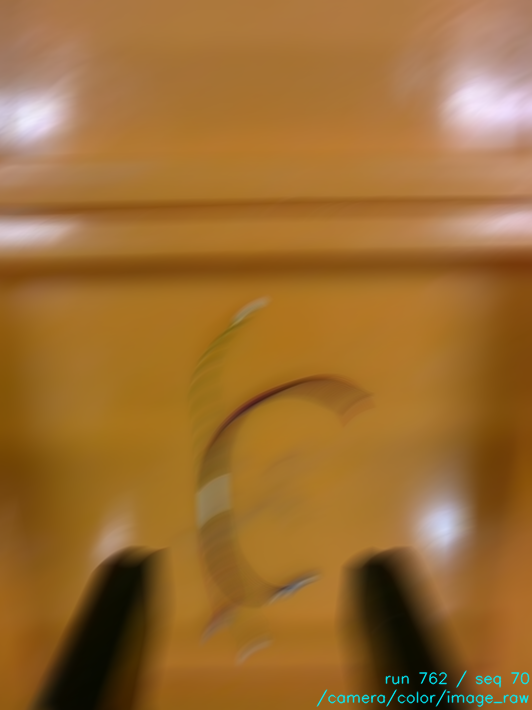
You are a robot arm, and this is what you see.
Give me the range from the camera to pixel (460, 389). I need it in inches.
9.1
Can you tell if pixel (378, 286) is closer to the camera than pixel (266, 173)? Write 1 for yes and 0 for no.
0
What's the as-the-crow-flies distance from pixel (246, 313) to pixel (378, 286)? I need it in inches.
2.6
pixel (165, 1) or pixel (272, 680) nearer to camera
pixel (165, 1)
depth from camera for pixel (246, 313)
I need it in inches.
8.6
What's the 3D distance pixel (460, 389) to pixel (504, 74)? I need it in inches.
5.8
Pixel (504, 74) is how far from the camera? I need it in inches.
7.5
